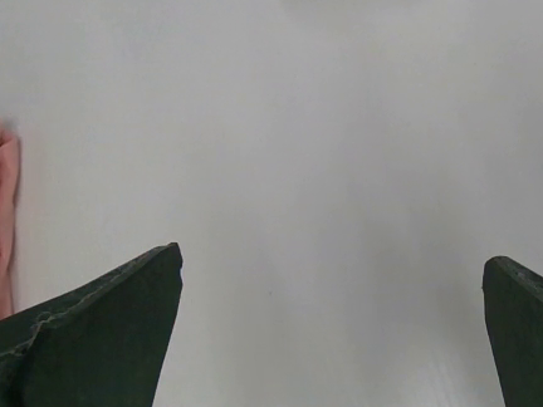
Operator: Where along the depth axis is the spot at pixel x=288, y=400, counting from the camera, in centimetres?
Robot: 29.2 centimetres.
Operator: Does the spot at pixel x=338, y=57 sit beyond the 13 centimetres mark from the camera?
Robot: Yes.
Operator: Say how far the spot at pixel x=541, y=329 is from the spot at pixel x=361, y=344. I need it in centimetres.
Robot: 18.5 centimetres.
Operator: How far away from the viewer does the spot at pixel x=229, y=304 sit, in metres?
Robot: 0.320 metres.
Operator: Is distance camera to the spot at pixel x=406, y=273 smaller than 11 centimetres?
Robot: No.
